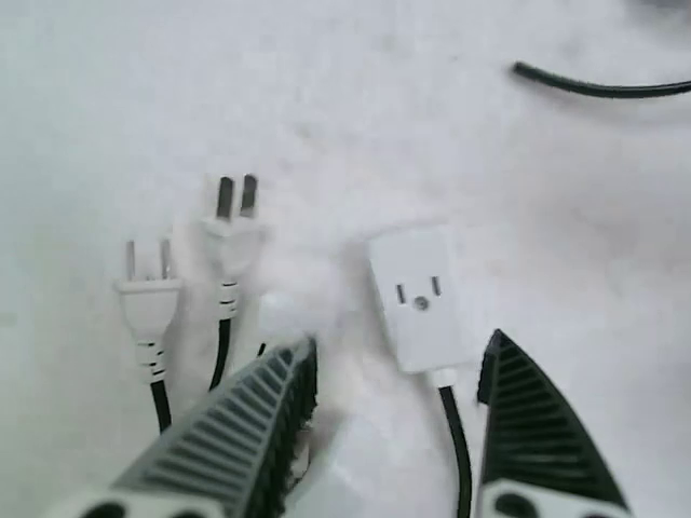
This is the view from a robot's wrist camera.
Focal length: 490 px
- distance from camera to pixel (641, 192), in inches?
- 6.6 inches.
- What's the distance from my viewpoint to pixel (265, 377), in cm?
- 10.8 centimeters.
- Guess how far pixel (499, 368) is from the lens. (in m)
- 0.109 meters.
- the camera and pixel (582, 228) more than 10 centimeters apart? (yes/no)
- Yes.
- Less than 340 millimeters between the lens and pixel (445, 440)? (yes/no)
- Yes.
